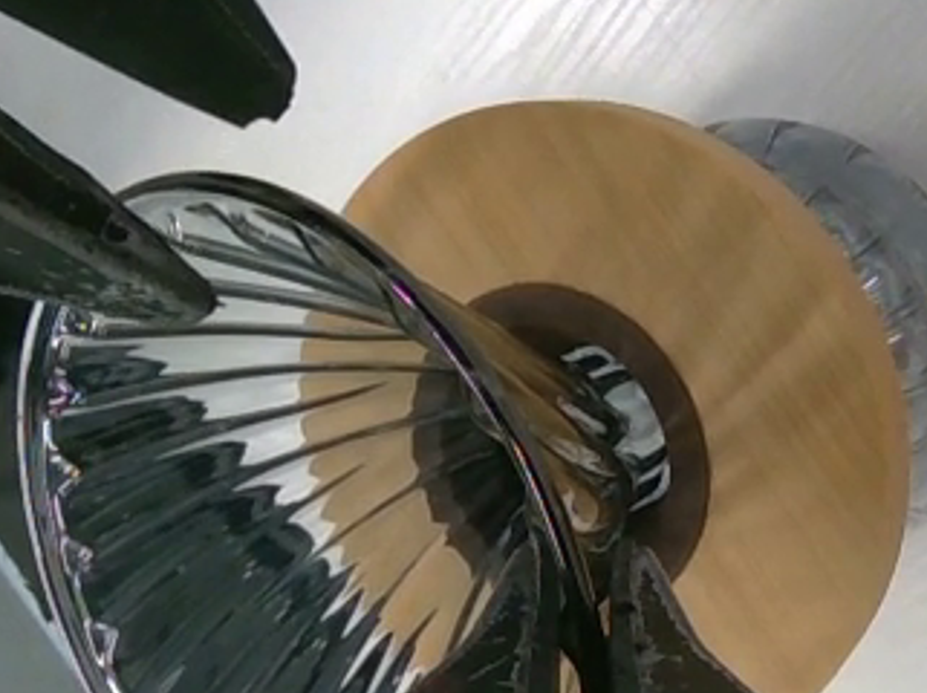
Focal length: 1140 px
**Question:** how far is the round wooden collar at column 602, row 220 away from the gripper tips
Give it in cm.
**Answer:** 6.2 cm.

